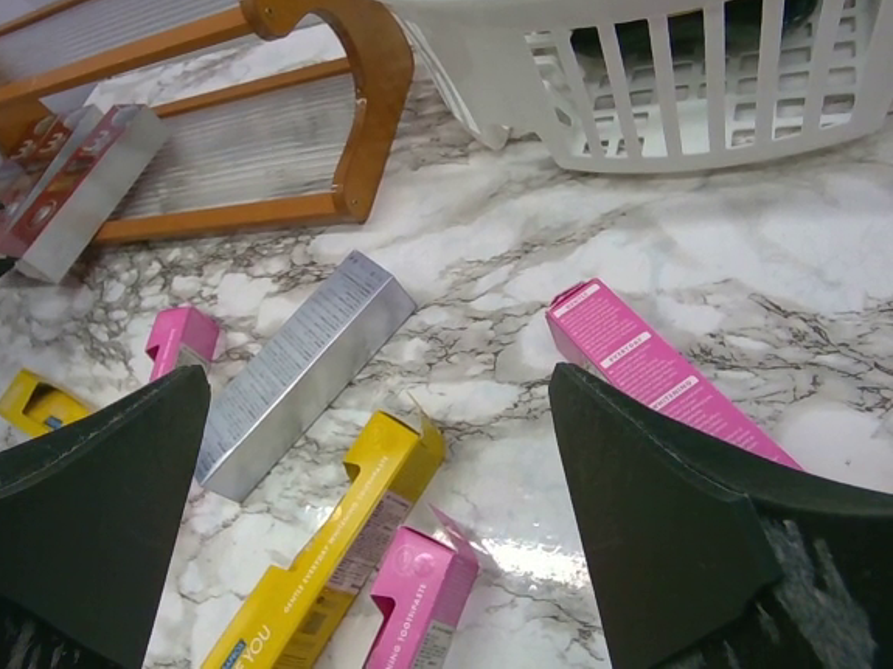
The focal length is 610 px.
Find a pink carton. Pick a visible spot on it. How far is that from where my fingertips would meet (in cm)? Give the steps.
Where the fingertips would meet: at (375, 380), depth ≈ 14.9 cm
Pink carton: at (424, 579), depth ≈ 27.1 cm
Ahead = object depth − fingertip depth = 27.1 − 14.9 = 12.2 cm
Right of the fingertips ≈ 1.7 cm
Down from the fingertips ≈ 10.5 cm
Distance = √(ahead² + right² + down²) = √(12.2² + 1.7² + 10.5²) = 16.2 cm
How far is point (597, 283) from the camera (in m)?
0.312
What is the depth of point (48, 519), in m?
0.082
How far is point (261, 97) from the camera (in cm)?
60.2
